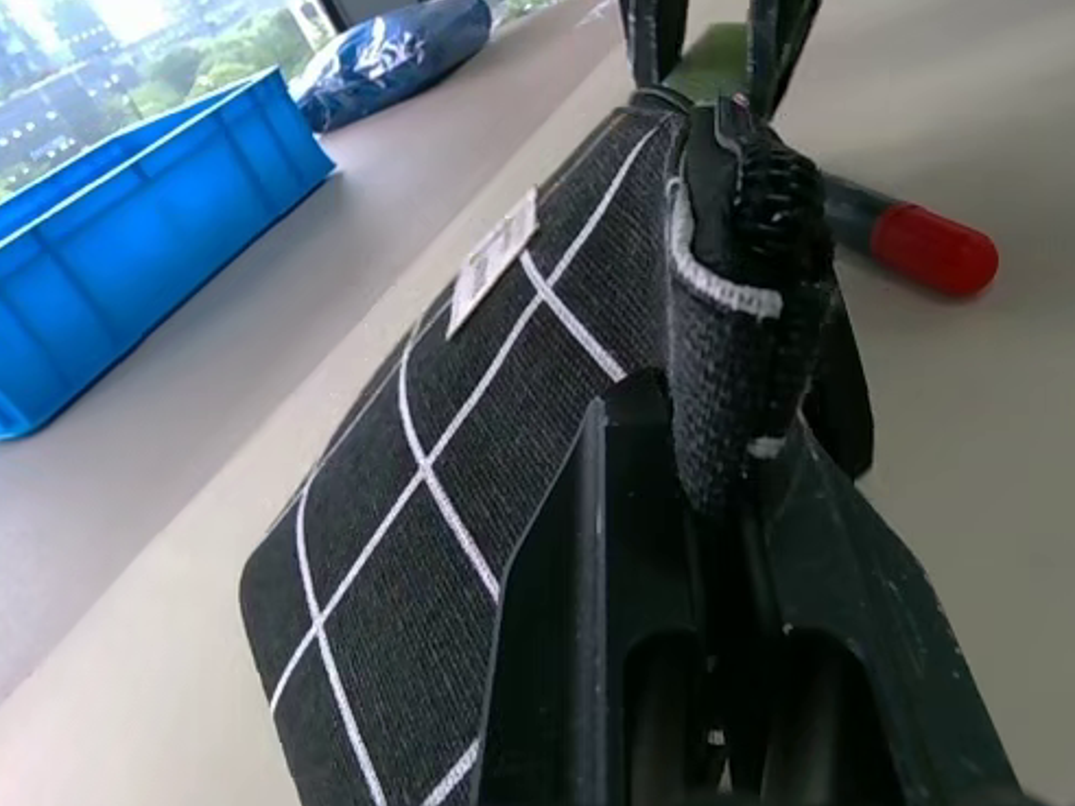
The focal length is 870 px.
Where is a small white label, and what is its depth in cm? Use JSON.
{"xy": [505, 243], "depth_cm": 16.7}
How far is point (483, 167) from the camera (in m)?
0.482
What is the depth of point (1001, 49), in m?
0.318
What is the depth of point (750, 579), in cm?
6.3
